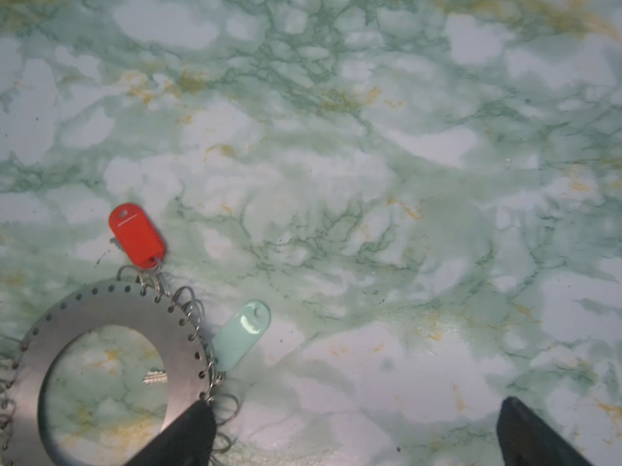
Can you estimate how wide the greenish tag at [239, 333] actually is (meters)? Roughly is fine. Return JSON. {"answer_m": 0.02}
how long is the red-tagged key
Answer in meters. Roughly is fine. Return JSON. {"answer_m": 0.05}
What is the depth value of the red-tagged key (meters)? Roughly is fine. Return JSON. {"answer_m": 0.21}
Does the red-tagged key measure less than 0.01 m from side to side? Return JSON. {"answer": false}
